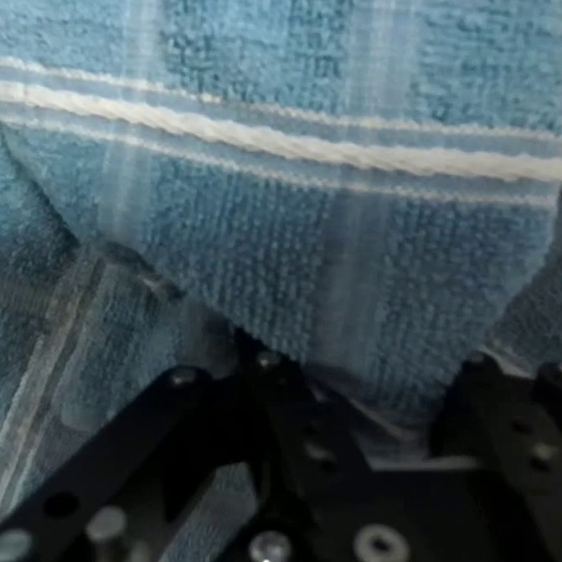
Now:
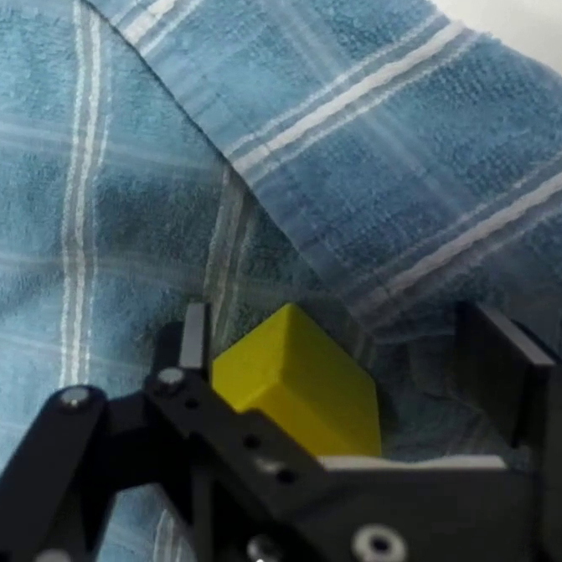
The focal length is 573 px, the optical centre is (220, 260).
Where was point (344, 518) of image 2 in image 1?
on the gripper
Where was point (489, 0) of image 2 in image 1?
out of view
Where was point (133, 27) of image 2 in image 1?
out of view
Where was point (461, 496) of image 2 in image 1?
on the gripper
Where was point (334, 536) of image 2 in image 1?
on the gripper
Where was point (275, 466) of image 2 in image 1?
on the gripper
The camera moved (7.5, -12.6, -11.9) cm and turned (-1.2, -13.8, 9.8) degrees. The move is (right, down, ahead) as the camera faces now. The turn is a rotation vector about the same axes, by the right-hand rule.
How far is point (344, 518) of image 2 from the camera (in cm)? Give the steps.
Match in image 1: it moves with the camera, so can't triangulate
Depth by eye ≈ 7.7 cm
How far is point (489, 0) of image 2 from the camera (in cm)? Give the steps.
Match in image 1: out of view, so can't triangulate
Depth by eye ≈ 17.4 cm
